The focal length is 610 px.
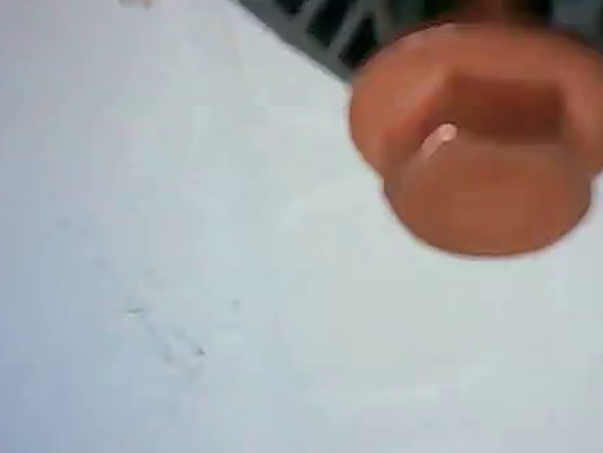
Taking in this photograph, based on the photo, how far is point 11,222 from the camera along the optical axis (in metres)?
0.266

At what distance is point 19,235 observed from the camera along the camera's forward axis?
267 millimetres

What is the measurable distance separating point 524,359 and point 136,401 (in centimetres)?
19.5

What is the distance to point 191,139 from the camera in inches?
11.20

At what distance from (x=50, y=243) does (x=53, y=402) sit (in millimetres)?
69

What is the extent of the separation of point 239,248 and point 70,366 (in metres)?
0.090

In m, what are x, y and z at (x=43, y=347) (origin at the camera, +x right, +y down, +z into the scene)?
(-0.112, 0.052, 0.269)

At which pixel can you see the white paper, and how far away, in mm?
(171,315), 279 mm

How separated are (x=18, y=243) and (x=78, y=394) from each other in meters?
0.070

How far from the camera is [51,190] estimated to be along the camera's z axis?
0.269m

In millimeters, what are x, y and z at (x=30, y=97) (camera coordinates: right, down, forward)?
(-117, -56, 268)

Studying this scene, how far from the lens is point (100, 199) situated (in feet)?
0.897

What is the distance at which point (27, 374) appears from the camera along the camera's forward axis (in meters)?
0.268

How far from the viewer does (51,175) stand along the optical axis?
26.9 centimetres

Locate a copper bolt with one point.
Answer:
(488, 143)

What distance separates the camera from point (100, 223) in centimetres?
27.3
